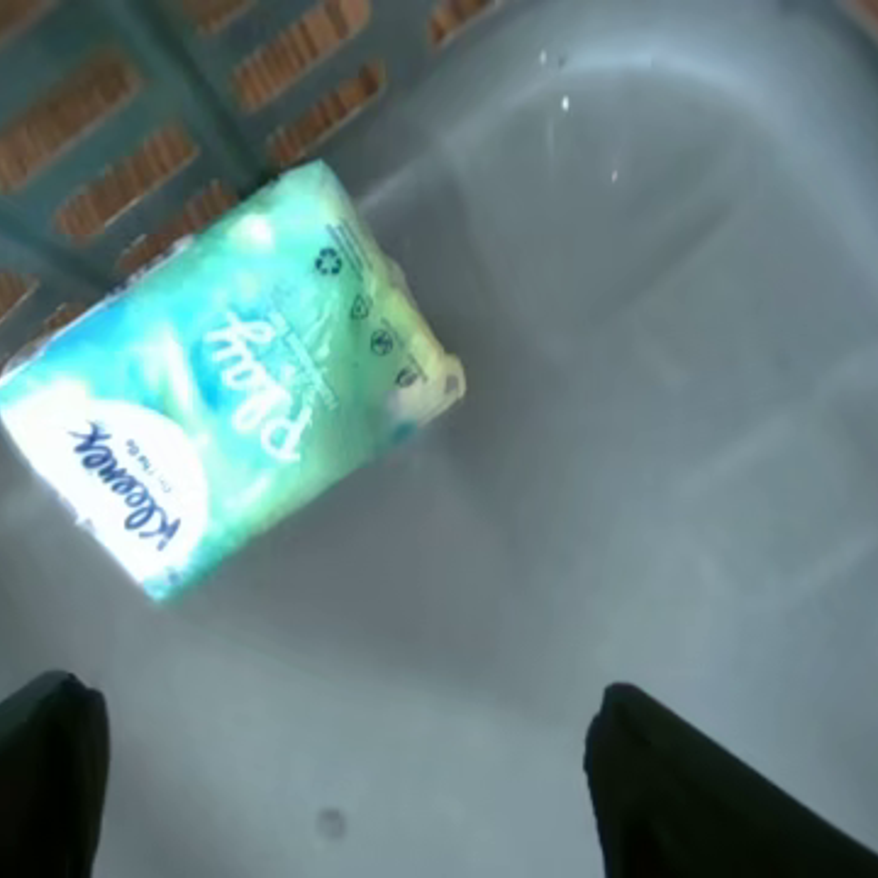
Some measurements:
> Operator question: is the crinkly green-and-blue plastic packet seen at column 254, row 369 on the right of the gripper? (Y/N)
N
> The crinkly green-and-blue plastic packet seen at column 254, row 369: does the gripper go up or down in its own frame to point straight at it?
Shift up.
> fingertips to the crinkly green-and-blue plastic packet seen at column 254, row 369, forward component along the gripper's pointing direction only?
Close to 6.1 centimetres.
